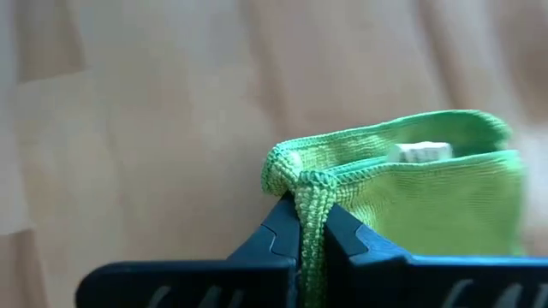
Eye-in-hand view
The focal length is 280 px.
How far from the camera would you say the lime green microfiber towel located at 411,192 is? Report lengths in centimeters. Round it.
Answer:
12 centimeters
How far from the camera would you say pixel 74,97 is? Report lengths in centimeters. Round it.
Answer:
14 centimeters
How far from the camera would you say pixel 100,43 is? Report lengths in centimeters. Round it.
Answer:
14 centimeters
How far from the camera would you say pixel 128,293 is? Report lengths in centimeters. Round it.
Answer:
4 centimeters
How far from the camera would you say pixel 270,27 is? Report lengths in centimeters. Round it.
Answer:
15 centimeters
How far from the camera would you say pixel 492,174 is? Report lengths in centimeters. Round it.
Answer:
11 centimeters
